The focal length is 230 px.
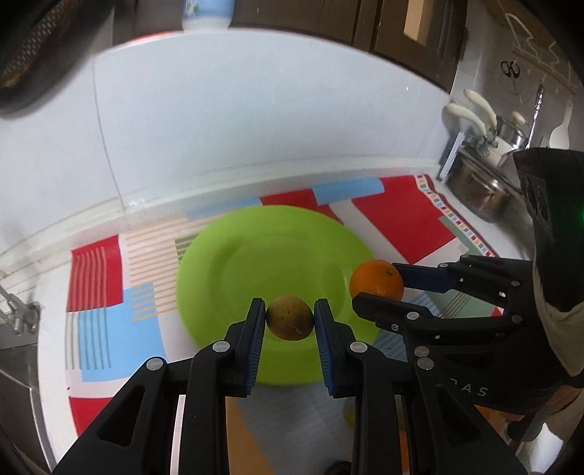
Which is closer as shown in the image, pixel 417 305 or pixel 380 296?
pixel 417 305

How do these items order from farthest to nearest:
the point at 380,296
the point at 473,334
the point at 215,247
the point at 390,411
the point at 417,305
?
the point at 215,247 > the point at 380,296 > the point at 417,305 > the point at 473,334 > the point at 390,411

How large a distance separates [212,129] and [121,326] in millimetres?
243

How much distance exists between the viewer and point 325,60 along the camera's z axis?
0.21 meters

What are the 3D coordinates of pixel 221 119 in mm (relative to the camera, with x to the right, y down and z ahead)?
(-80, -151, 223)

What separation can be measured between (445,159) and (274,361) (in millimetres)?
640

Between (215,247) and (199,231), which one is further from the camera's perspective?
(199,231)

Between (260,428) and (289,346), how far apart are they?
8.0 centimetres

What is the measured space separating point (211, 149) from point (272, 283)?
17.8cm

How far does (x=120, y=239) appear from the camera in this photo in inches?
9.08

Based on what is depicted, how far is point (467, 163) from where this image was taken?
40.2 cm

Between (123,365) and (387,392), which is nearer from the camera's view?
(387,392)

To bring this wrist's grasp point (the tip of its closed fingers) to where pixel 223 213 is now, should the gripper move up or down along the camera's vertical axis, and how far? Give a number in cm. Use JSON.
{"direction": "up", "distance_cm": 8.0}

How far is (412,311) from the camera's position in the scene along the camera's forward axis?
0.10 metres

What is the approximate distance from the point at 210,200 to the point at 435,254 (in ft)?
1.14

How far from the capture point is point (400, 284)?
0.14m

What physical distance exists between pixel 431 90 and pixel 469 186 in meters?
0.26

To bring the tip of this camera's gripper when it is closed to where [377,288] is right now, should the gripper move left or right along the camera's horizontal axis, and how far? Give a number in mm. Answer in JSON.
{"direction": "right", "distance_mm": 57}

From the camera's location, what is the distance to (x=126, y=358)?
15.4cm

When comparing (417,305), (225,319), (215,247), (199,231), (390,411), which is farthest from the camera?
(199,231)

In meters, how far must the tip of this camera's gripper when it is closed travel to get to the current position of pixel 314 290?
0.11

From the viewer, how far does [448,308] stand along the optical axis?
0.24 m

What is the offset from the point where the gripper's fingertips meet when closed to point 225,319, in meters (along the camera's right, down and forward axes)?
(-0.059, 0.031, 0.062)

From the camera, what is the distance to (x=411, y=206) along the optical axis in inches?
15.04

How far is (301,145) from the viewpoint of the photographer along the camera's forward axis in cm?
30.2

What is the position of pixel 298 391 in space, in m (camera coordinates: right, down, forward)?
(0.008, 0.123, 0.164)

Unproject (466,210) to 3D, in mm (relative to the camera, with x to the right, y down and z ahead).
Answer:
(451, -95, 435)
